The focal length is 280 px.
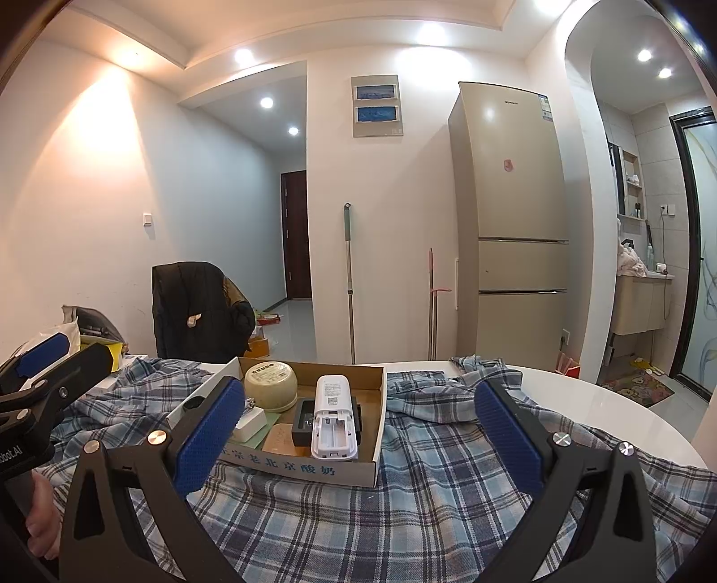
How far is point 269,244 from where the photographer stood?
153.32 inches

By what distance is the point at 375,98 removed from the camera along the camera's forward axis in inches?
57.71

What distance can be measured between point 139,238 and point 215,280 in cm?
88.2

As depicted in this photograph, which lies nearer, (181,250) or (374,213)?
(374,213)

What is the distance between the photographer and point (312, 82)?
1.48 meters

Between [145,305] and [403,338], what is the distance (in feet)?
6.22

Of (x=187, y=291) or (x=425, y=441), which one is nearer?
(x=425, y=441)

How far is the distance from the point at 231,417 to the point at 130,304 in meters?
2.07

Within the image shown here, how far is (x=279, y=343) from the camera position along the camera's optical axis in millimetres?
2632

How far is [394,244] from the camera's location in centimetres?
165.9

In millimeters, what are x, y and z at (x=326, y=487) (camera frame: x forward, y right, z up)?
(208, -28, -171)

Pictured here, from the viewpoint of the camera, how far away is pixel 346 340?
1811 mm

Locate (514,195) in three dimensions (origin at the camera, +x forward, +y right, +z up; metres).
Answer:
(1.060, 0.725, 0.479)

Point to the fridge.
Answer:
(511, 224)

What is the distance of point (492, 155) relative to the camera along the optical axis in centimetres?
103.6

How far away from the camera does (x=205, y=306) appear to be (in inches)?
53.49

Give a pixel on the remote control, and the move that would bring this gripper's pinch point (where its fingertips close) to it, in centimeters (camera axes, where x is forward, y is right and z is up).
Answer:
[334, 415], offset (12.4, -2.3, -7.7)

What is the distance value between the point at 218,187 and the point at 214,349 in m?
2.00

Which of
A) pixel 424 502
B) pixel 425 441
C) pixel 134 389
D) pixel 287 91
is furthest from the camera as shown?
pixel 287 91
